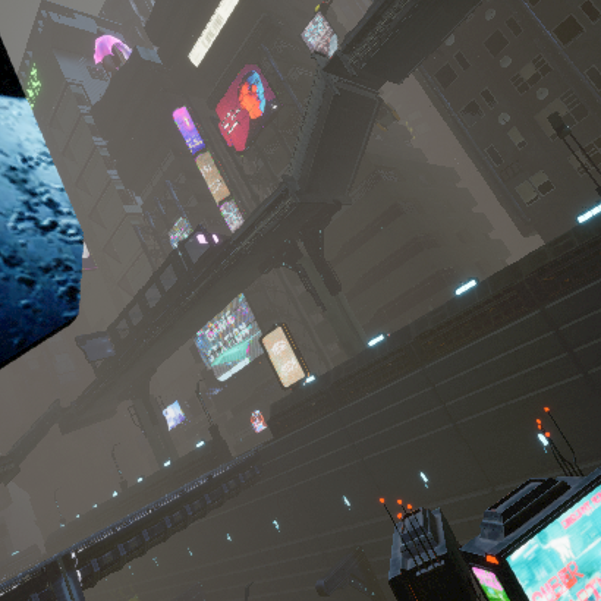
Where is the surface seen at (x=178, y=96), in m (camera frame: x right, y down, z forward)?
(-13.35, -22.21, 50.40)

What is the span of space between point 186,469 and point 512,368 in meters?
27.1

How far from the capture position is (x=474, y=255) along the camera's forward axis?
38.5 metres

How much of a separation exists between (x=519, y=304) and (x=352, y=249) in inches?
762

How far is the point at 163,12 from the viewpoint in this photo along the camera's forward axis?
4631 cm

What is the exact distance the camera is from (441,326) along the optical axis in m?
22.0

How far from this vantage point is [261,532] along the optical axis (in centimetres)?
3190

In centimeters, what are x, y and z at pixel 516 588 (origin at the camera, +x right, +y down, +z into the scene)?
(328, 439, 727)

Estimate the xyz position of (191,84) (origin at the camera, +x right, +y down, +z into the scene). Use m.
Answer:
(-11.00, -21.68, 46.55)

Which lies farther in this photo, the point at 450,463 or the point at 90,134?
the point at 90,134

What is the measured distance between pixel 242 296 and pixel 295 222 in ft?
55.3

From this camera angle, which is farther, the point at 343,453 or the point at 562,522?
the point at 343,453

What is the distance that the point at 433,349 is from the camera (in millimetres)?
22552

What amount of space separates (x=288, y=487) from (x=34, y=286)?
101 feet

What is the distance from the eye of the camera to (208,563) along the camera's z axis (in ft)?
120

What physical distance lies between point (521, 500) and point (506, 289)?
523 inches

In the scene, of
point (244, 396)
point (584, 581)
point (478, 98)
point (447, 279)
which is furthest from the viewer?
point (244, 396)

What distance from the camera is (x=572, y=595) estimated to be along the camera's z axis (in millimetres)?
7433

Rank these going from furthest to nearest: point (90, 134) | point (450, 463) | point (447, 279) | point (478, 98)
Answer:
1. point (90, 134)
2. point (447, 279)
3. point (478, 98)
4. point (450, 463)

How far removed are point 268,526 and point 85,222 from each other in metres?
57.4

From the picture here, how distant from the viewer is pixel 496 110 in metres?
27.7

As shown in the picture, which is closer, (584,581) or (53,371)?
(584,581)

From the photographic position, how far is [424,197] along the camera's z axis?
3785 centimetres
